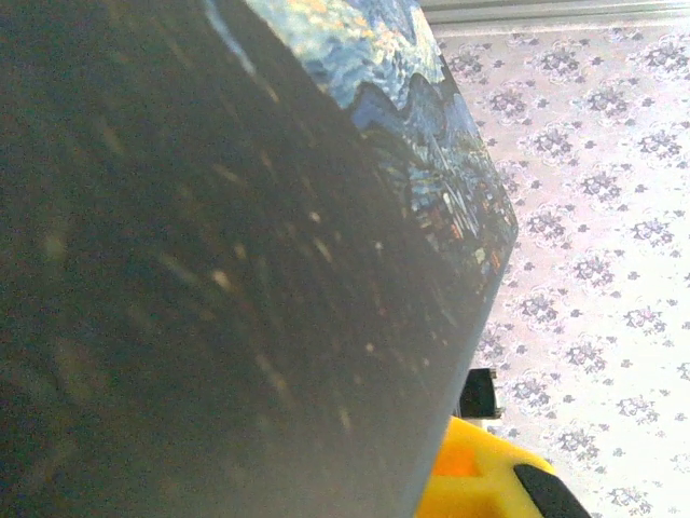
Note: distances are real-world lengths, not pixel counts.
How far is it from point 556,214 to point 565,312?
0.129 m

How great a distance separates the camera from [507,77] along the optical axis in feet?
1.939

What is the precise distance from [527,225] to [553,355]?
0.174 meters

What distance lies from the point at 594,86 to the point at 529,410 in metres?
0.437

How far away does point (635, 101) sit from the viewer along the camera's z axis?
1.787 ft

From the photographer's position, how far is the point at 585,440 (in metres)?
0.526

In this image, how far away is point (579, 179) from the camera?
554mm

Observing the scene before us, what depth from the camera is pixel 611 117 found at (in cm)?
55.1

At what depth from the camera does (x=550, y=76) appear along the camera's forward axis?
576mm

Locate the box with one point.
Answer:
(216, 271)

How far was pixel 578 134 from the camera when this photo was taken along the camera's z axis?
22.03 inches

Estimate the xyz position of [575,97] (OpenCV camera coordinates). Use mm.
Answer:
(314, -217, 565)

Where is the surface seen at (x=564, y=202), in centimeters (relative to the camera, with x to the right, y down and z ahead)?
(29.4, -7.5, 55.7)

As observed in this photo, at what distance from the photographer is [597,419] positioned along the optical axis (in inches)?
20.65

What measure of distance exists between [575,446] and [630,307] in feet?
0.618
